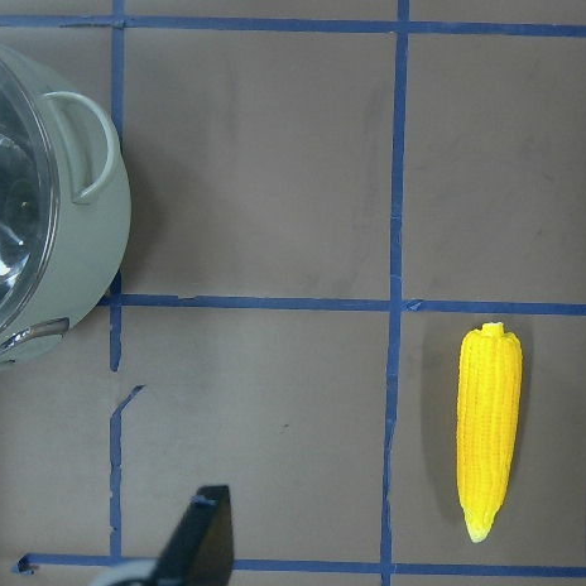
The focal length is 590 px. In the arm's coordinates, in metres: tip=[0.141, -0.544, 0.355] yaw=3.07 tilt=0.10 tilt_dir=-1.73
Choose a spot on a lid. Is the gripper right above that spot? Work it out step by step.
Lid: at (4, 162)
Going straight down, the gripper lands at: (377, 351)
Error right in the picture: about -0.286 m
Error up in the picture: about 0.160 m
Picture right, in the arm's axes = (cos(yaw), sin(yaw)) = (cos(3.07), sin(3.07)) = (-0.997, 0.072)
Picture up, in the arm's axes = (-sin(yaw), cos(yaw)) = (-0.072, -0.997)
Move = error right * picture right + error up * picture up = -0.286 * (-0.997, 0.072) + 0.160 * (-0.072, -0.997) = (0.274, -0.180) m
Goal = tip + move = (0.141, -0.544) + (0.274, -0.180) = (0.415, -0.724) m
Length of the move = sqrt(0.274^2 + (-0.180)^2) = 0.328 m
Lined up (within 0.02 m)? 0.328 >= 0.02, so no
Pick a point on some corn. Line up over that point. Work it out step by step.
Corn: at (490, 365)
Going straight down, the gripper lands at: (377, 351)
Error right in the picture: about 0.089 m
Error up in the picture: about -0.010 m
Picture right, in the arm's axes = (cos(yaw), sin(yaw)) = (cos(3.07), sin(3.07)) = (-0.997, 0.072)
Picture up, in the arm's axes = (-sin(yaw), cos(yaw)) = (-0.072, -0.997)
Move = error right * picture right + error up * picture up = 0.089 * (-0.997, 0.072) + (-0.010) * (-0.072, -0.997) = (-0.088, 0.016) m
Goal = tip + move = (0.141, -0.544) + (-0.088, 0.016) = (0.053, -0.528) m
Length of the move = sqrt((-0.088)^2 + 0.016^2) = 0.089 m
Already lined up (within 0.02 m)? 0.089 >= 0.02, so no
